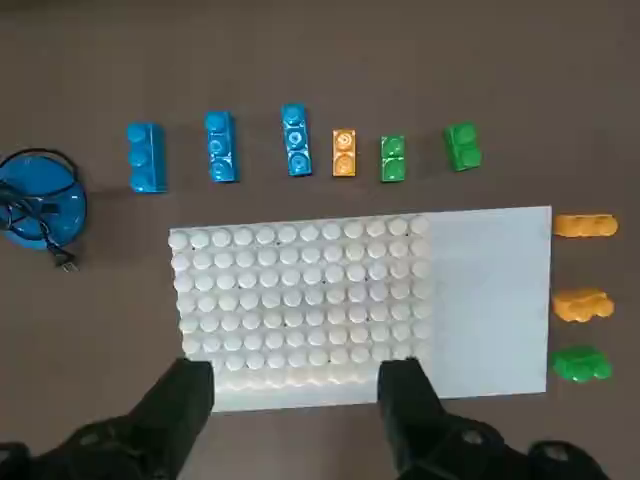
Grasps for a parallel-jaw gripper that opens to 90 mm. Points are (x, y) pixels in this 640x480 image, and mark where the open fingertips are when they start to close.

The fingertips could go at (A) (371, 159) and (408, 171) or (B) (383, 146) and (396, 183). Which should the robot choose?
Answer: A

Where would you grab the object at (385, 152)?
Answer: [[372, 160], [407, 159]]

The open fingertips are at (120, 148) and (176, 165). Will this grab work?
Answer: Yes

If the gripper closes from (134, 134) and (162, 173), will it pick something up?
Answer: No

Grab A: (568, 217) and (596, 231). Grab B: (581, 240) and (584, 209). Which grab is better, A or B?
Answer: B

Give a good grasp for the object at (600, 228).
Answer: [[581, 240], [583, 208]]

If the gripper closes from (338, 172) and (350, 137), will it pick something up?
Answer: No

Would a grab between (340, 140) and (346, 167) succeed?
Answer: No

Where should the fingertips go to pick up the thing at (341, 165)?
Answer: [[326, 153], [361, 153]]

